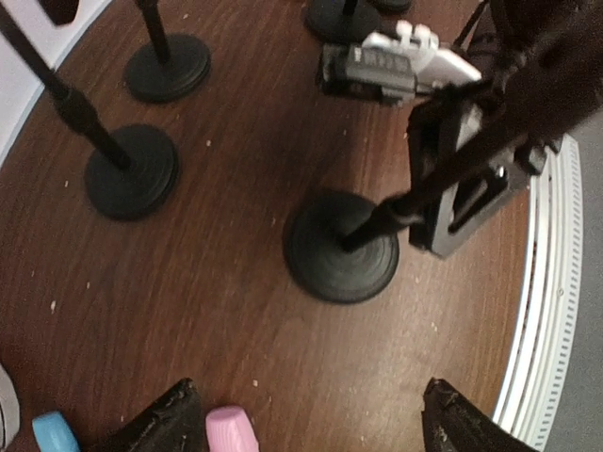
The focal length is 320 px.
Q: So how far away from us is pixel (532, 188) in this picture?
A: The camera is 37.2 cm from pixel (532, 188).
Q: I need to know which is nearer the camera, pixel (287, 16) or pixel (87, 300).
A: Looks like pixel (87, 300).
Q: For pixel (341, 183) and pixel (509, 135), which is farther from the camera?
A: pixel (341, 183)
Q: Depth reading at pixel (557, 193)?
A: That's 37.8 cm.
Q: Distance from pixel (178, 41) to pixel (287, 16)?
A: ~15.7 cm
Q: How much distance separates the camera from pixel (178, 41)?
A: Maybe 32.7 cm.
